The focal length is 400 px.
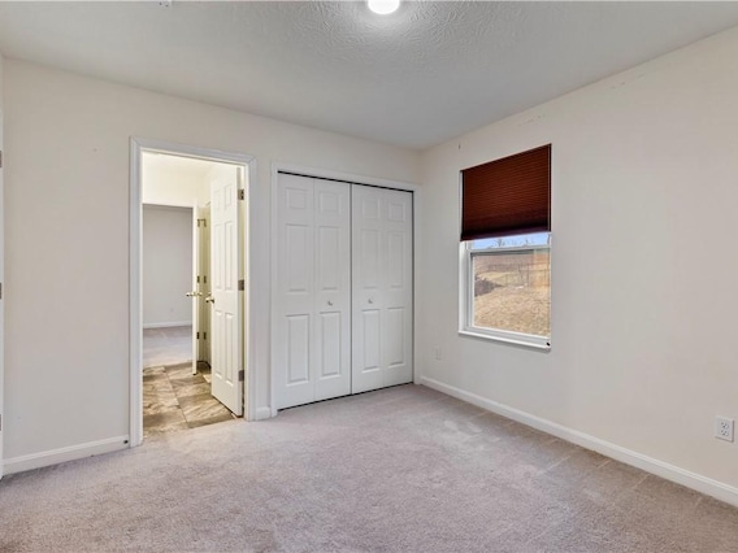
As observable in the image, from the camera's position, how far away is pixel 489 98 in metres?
2.81

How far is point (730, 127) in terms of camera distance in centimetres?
202

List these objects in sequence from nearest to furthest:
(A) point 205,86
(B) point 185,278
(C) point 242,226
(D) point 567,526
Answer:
1. (D) point 567,526
2. (A) point 205,86
3. (C) point 242,226
4. (B) point 185,278

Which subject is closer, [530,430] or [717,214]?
[717,214]

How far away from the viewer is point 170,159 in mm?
4613

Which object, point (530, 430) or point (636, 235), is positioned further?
point (530, 430)

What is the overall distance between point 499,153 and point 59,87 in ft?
10.0

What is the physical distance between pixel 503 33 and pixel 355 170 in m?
1.87

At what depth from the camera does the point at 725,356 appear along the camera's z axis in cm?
205

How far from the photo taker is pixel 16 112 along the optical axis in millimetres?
2353

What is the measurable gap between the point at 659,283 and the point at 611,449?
109 centimetres

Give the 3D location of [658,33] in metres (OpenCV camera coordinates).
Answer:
(1.49, -1.25, 2.04)

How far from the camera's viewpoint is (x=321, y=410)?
3.37 metres

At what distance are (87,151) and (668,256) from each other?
3542 millimetres

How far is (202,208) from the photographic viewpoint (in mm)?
4929

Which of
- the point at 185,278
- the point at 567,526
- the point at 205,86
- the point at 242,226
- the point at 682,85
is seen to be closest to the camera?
the point at 567,526

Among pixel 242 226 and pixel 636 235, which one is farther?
pixel 242 226

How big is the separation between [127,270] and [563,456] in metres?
3.06

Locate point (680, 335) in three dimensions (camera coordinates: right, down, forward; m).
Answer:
(1.74, 0.33, 2.22)

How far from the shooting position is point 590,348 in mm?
2646

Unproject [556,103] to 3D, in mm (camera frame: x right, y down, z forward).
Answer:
(1329, -1226, 2818)

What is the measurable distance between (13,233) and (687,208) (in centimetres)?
380

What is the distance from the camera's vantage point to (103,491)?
7.08 ft
